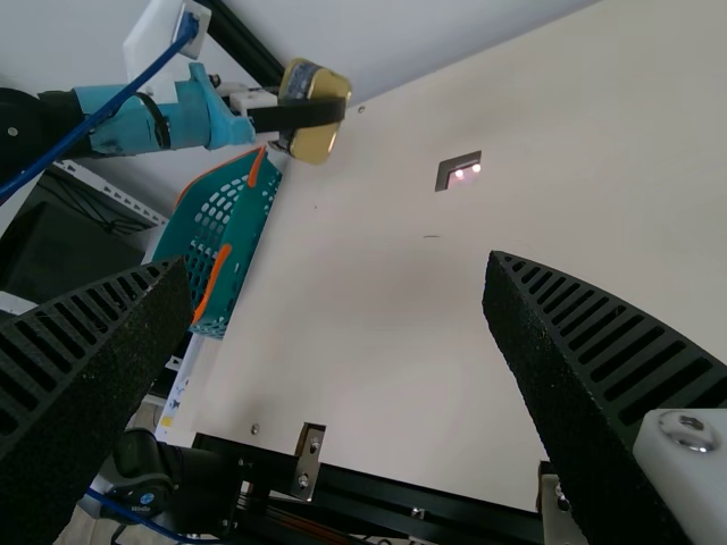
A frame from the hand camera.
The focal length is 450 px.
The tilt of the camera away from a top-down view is 48 deg.
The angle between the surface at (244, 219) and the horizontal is 86 deg.
